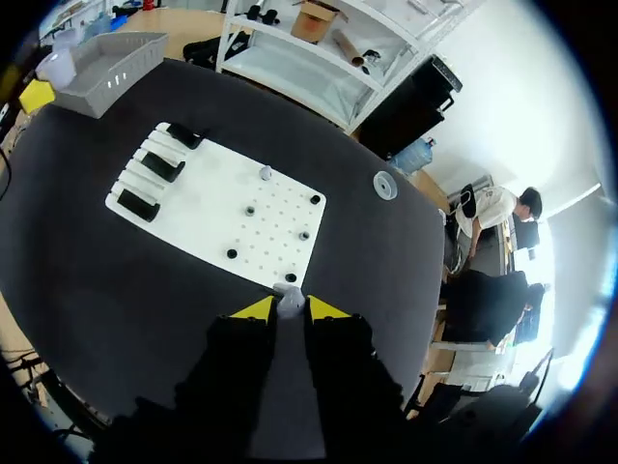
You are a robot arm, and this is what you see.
- Q: distance between the spot at pixel (453, 197) and the spot at pixel (341, 232) in centimetres? Just the number.
= 243.3
- Is it the spot at pixel (372, 242) or the spot at pixel (195, 275) that's farther from the camera?
= spot at pixel (372, 242)
- Which is farther from the spot the photo was taken from, the spot at pixel (453, 197) or the spot at pixel (248, 174)?
= spot at pixel (453, 197)
- Is distance camera to the spot at pixel (282, 121) smaller than 22 cm? Write 1 for yes and 0 for no.
= 0
- which of the spot at pixel (127, 298) and the spot at pixel (341, 232) does the camera see from farther away
= spot at pixel (341, 232)
- Roughly how far is the spot at pixel (127, 298) from the spot at pixel (195, 275) in the actual scene in centimetres? Just the number.
= 10.1
